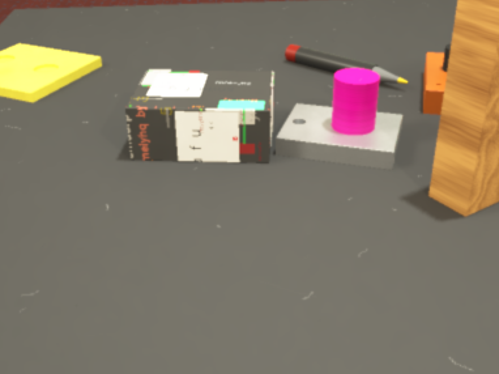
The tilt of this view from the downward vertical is 60 deg.
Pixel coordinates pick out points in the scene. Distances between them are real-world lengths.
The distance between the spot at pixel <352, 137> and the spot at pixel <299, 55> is 19.7 cm.
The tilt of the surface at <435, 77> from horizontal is 0 deg.
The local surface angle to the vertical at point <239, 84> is 90 deg.
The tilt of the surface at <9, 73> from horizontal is 0 deg.
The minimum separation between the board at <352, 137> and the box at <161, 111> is 0.4 cm.
